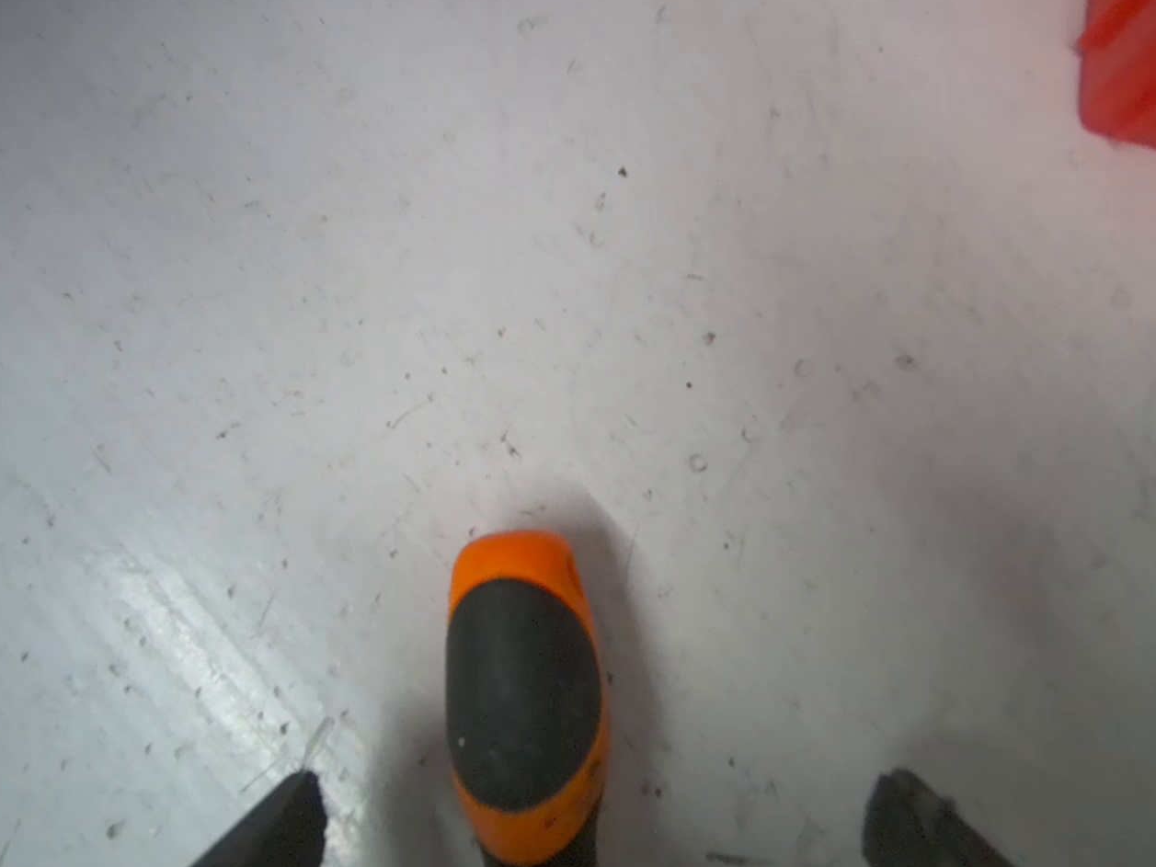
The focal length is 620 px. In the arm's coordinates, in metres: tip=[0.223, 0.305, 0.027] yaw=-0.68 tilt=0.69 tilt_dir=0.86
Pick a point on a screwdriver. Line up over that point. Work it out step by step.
Screwdriver: pixel (523, 700)
Where the gripper would land: (595, 802)
Error right in the image ≈ -0.011 m
Error up in the image ≈ 0.015 m
Image right, in the arm's axes = (cos(yaw), sin(yaw)) = (cos(-0.68), sin(-0.68)) = (0.778, -0.629)
Image up, in the arm's axes = (-sin(yaw), cos(yaw)) = (0.629, 0.778)
Move = error right × image right + error up × image up = -0.011 × (0.778, -0.629) + 0.015 × (0.629, 0.778) = (0.001, 0.019) m
Target = tip + move = (0.223, 0.305) + (0.001, 0.019) = (0.224, 0.324) m
Length of the move = √(0.001² + 0.019²) = 0.019 m
Lined up before moving (within 0.02 m)? 0.019 < 0.02, so yes
